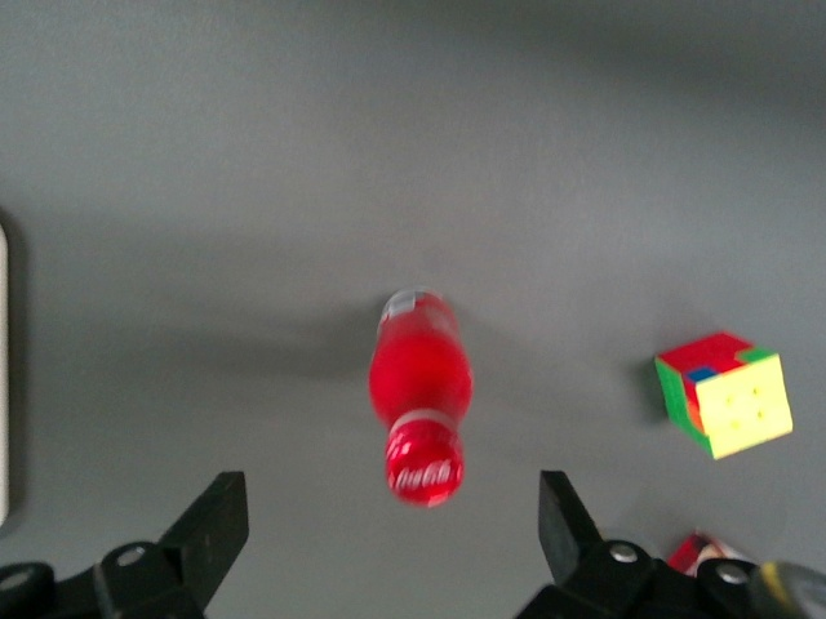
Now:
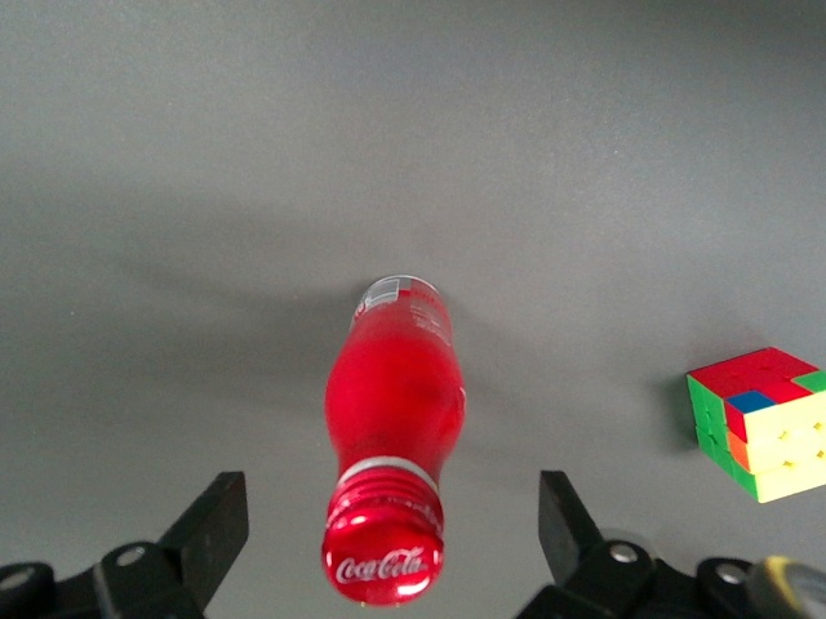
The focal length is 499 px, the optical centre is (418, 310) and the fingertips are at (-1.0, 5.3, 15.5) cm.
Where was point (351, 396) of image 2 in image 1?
[390, 378]
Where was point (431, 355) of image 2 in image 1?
[445, 347]
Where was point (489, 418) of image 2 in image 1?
[491, 404]
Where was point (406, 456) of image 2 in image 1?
[435, 408]
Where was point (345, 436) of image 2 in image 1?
[388, 404]
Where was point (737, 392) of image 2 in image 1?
[692, 369]
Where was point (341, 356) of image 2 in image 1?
[377, 352]
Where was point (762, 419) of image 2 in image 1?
[709, 389]
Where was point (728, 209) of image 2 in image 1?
[677, 220]
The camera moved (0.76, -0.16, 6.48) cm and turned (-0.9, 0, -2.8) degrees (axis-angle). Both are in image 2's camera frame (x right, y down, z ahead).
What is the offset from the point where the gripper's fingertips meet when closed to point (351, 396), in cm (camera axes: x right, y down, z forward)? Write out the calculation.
In image 1: (390, 378)
Lens distortion: small
Corrected for the turn = (390, 378) rotated by (0.9, 0, 2.8) degrees = (387, 369)
Shift in x = 387 − 351 = 36 px
Pixels from centre = 387 − 418 = -31 px
Depth = (focal length × move right − pixels from centre × move ahead) ÷ shift = (499 × 0.76 − (-31) × 6.48) ÷ 36 = (379.24 − (-200.88)) ÷ 36 = 580.12 ÷ 36 = 16.1 cm
Right of the camera = (x − centre x) × depth ÷ focal length = (351 − 418) × 16.1 ÷ 499 = -2.2 cm
Down from the camera = (y − centre y) × depth ÷ focal length = (396 − 310) × 16.1 ÷ 499 = 2.8 cm
Offset = (right, down, depth) − fingertips = (-2.2, 2.8, 16.1) − (-1.0, 5.3, 15.5) = (-1.2, -2.5, 0.6) cm
Would closing now pinch that exact spot? no
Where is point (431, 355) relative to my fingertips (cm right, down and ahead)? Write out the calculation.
In image 1: (445, 347)
Lens distortion: small
Corrected for the turn = (445, 347) rotated by (0.9, 0, 2.8) degrees = (443, 340)
Shift in y = 340 − 355 = -15 px
Pixels from centre = 340 − 310 = 30 px
Depth = (focal length × move down − pixels from centre × move ahead) ÷ shift = (499 × (-0.16) − 30 × 6.48) ÷ (-15) = (-79.84 − 194.4) ÷ (-15) = -274.24 ÷ (-15) = 18.3 cm
Right of the camera = (x − centre x) × depth ÷ focal length = (431 − 418) × 18.3 ÷ 499 = 0.5 cm
Down from the camera = (y − centre y) × depth ÷ focal length = (355 − 310) × 18.3 ÷ 499 = 1.7 cm
Offset = (right, down, depth) − fingertips = (0.5, 1.7, 18.3) − (-1.0, 5.3, 15.5) = (1.5, -3.6, 2.8) cm
Would closing now pinch that exact spot? no
